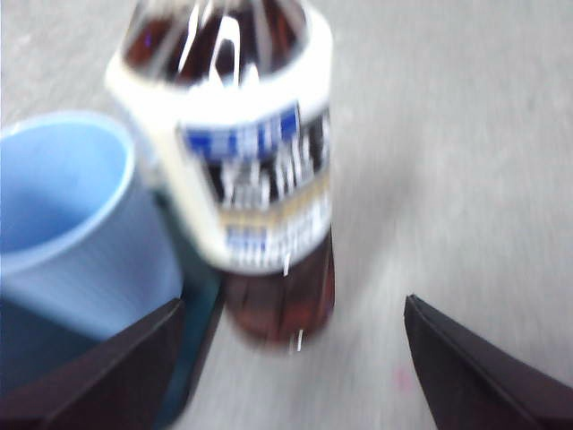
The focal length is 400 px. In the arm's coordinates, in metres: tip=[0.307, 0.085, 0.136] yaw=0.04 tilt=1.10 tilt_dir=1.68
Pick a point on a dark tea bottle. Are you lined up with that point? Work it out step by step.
Dark tea bottle: pixel (237, 171)
Where the gripper would land, going straight down: (324, 415)
Gap right in the image ≈ -0.010 m
Gap up in the image ≈ 0.019 m
Image right, in the arm's axes = (cos(yaw), sin(yaw)) = (cos(0.04), sin(0.04)) = (0.999, 0.040)
Image up, in the arm's axes = (-sin(yaw), cos(yaw)) = (-0.040, 0.999)
Move = gap right * image right + gap up * image up = -0.010 * (0.999, 0.040) + 0.019 * (-0.040, 0.999) = (-0.011, 0.019) m
Goal = tip + move = (0.307, 0.085) + (-0.011, 0.019) = (0.296, 0.104) m
Distance to move = sqrt((-0.011)^2 + 0.019^2) = 0.022 m
Lined up (within 0.02 m)? 0.022 >= 0.02, so no
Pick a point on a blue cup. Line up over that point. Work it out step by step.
Blue cup: pixel (67, 225)
Where the gripper would land, going straight down: (324, 415)
Gap right in the image ≈ -0.133 m
Gap up in the image ≈ 0.083 m
Image right, in the arm's axes = (cos(yaw), sin(yaw)) = (cos(0.04), sin(0.04)) = (0.999, 0.040)
Image up, in the arm's axes = (-sin(yaw), cos(yaw)) = (-0.040, 0.999)
Move = gap right * image right + gap up * image up = -0.133 * (0.999, 0.040) + 0.083 * (-0.040, 0.999) = (-0.136, 0.078) m
Goal = tip + move = (0.307, 0.085) + (-0.136, 0.078) = (0.171, 0.163) m
Distance to move = sqrt((-0.136)^2 + 0.078^2) = 0.157 m
Lined up already (within 0.02 m)? 0.157 >= 0.02, so no
